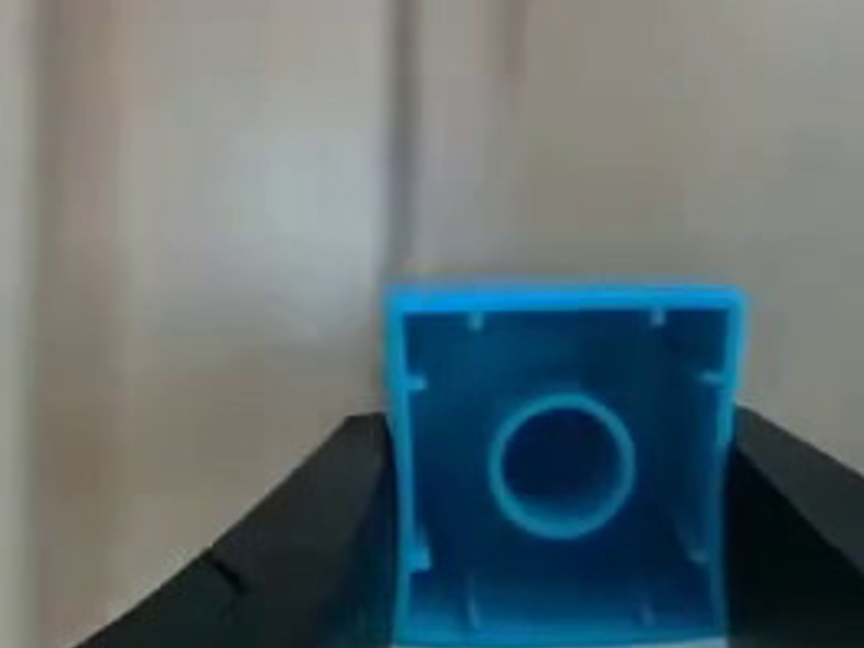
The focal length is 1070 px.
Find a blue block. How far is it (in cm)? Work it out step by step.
Pixel: (558, 381)
Opposite edges: (564, 286), (564, 646)
Apparent span = 646 - 286 = 360 px
Actual span ≈ 3.2 cm
Distance from the camera = focal length · actual span / apparent span = 1070 · 3.2 / 360 = 9.5 cm
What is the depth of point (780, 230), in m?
0.126
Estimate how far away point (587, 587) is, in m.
0.097
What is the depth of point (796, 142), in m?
0.125
